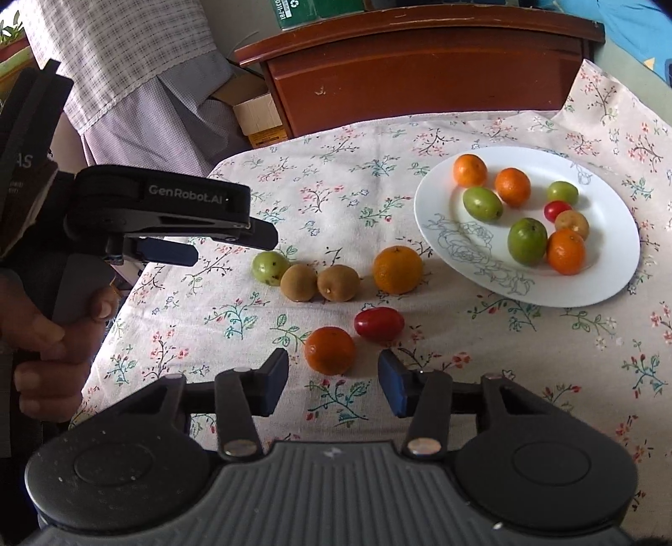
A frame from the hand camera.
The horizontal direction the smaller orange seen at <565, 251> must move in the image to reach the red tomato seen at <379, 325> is left.
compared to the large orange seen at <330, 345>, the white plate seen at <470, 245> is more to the right in this shot.
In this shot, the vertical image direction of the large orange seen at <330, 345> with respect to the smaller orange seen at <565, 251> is down.
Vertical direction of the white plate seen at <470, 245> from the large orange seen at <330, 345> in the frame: up
